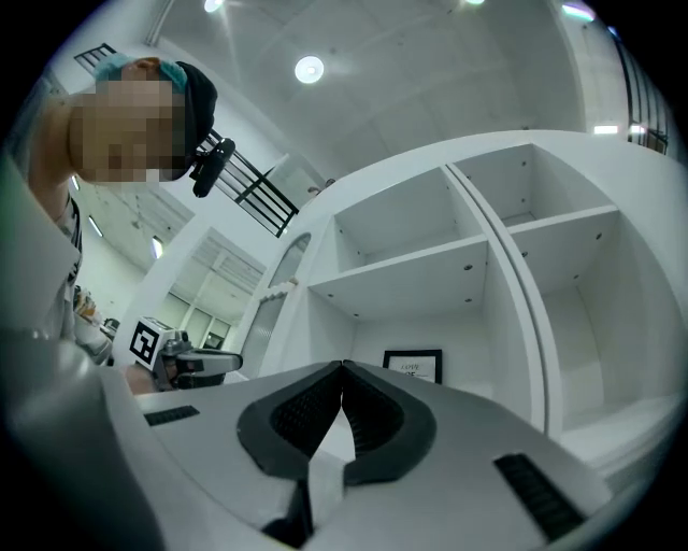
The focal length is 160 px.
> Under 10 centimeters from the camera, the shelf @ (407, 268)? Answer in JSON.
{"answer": false}
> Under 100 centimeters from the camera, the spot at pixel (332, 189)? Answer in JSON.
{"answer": false}
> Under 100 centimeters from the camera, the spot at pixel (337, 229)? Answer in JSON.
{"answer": true}
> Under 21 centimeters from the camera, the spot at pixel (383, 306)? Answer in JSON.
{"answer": false}
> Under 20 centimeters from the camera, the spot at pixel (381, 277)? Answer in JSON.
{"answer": false}
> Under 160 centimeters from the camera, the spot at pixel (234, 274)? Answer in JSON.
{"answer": false}
